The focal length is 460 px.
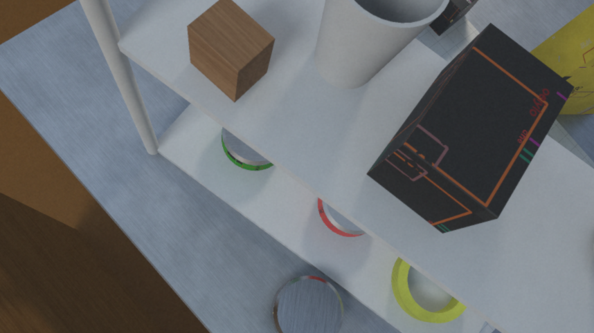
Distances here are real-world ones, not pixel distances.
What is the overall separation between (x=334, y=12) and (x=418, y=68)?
12.5 centimetres

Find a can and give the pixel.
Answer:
(307,310)

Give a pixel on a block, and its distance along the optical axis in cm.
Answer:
(229, 48), 29.9 cm

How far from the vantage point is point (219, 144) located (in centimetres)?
60.3

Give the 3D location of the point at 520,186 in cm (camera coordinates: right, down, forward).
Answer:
(17.8, 1.6, 36.6)

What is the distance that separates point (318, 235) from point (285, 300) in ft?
0.312

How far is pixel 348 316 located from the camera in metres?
0.585

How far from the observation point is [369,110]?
361mm

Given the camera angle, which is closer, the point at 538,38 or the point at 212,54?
the point at 212,54

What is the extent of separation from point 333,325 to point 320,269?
0.070 m

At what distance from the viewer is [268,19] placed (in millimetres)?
366

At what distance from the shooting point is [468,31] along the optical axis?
2.412ft

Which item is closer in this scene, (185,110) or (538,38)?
(185,110)

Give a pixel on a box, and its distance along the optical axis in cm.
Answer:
(473, 133), 28.8 cm

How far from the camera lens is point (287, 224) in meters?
0.590

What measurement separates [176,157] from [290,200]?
0.510 ft

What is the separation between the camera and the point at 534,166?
373mm

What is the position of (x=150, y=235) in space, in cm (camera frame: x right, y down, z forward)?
(-18.0, 8.5, 56.9)

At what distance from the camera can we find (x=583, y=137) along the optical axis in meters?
0.721
